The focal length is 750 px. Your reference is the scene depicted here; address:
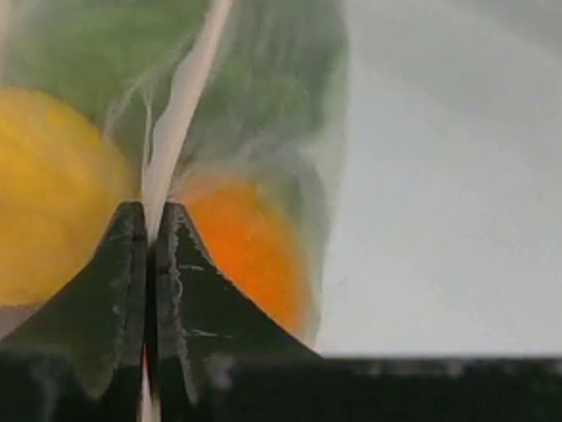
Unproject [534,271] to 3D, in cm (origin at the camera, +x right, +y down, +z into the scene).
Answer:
(12.0, 2.7, 38.9)

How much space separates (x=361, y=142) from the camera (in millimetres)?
399

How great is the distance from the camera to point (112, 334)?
8.7 centimetres

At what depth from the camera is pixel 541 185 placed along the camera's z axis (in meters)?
0.39

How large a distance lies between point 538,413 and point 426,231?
36.3 centimetres

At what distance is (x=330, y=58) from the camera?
15.69 inches

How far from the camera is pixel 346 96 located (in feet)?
1.31

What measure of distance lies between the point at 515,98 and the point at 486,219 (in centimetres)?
6.0

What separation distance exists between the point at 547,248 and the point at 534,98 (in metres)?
0.07

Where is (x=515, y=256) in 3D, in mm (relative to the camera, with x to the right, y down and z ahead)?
(112, 20, 389)

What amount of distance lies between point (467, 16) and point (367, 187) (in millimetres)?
98

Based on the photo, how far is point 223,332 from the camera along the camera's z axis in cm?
9.0

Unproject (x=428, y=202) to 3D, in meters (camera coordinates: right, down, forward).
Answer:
(0.073, -0.006, 0.395)

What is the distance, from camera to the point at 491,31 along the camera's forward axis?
38.5cm

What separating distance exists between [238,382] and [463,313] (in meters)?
0.37

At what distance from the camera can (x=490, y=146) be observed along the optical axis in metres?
0.39

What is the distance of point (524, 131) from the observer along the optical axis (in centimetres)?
38.5
